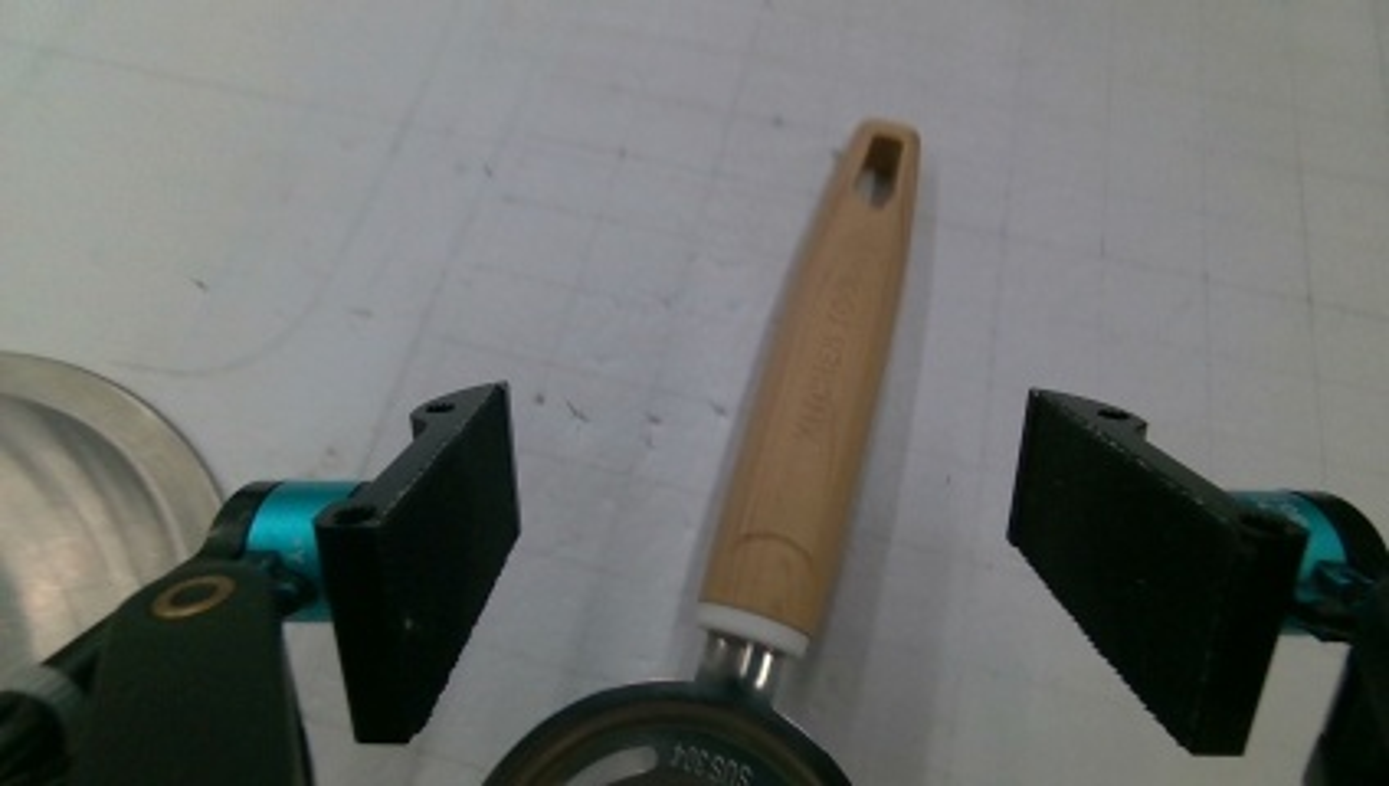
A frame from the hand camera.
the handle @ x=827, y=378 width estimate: 23 millimeters
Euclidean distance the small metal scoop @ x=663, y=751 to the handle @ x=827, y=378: 72 millimeters
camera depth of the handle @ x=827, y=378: 136 millimeters
